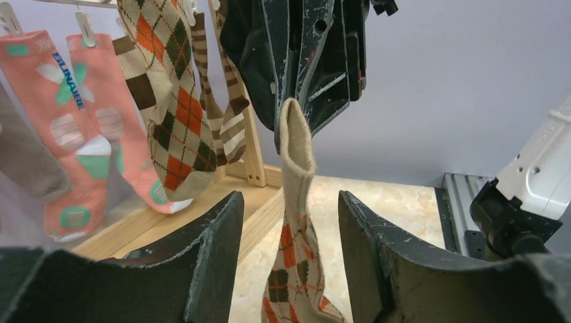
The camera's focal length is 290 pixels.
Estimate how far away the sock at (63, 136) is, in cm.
48.7
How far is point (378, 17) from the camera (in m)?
0.608
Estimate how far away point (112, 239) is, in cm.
52.5
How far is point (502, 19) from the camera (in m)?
0.542
